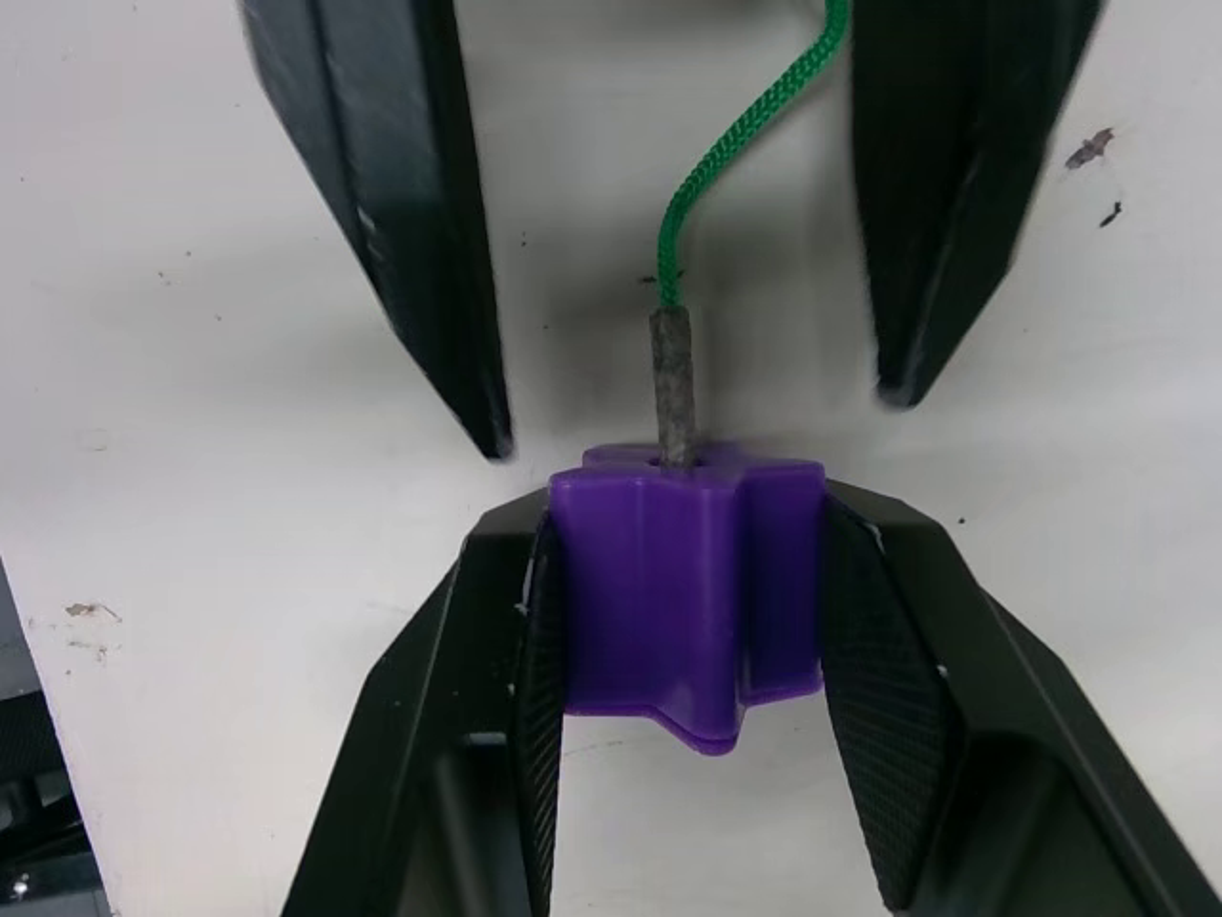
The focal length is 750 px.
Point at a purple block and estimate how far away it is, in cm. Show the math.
Pixel: (690, 564)
Edges: (687, 472), (687, 744)
Span in pixels = 744 - 472 = 272 px
Physical span: about 3.0 cm
Distance = focal length * physical span / span in pixels = 750 * 3.0 / 272 = 8.3 cm
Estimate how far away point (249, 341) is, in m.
0.107
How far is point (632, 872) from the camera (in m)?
0.102
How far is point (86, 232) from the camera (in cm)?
10.6
